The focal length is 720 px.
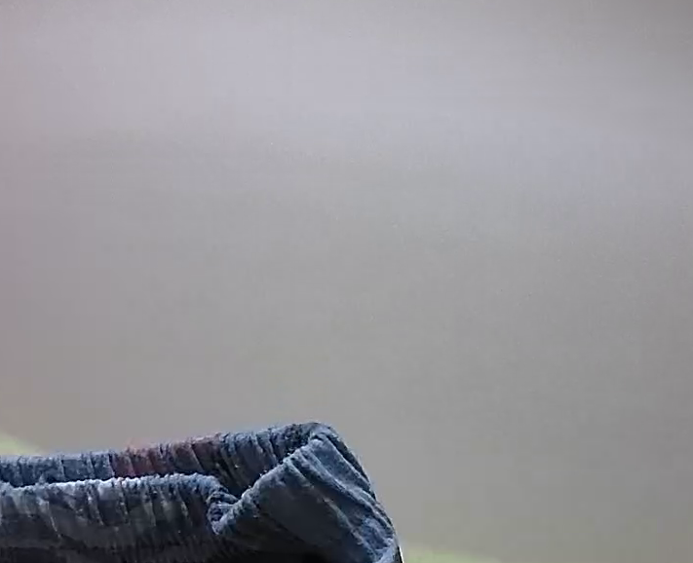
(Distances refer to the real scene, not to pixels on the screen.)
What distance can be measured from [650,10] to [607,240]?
480mm

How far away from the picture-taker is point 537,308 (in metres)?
1.036

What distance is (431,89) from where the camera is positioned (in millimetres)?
1179

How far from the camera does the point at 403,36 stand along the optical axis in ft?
4.011

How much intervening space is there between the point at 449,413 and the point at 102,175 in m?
0.715

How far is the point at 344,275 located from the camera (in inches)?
43.05

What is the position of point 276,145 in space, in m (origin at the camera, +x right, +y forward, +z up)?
(-0.114, 1.186, 0.225)

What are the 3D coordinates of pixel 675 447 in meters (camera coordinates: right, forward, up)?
(0.468, 0.942, -0.222)

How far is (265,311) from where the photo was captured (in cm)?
109.2

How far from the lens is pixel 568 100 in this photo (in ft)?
3.740

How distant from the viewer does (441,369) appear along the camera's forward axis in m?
1.026

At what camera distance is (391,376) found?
103.3cm

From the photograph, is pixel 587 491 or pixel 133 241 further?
pixel 133 241

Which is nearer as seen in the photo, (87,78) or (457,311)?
(457,311)

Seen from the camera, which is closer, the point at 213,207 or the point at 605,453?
the point at 605,453

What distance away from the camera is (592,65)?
1.157m

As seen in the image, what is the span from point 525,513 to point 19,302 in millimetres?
889

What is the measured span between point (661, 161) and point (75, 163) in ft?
3.257

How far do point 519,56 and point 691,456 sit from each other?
0.701 metres

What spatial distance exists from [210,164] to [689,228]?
0.772 meters

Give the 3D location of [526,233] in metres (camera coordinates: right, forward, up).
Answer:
(0.268, 1.075, 0.076)
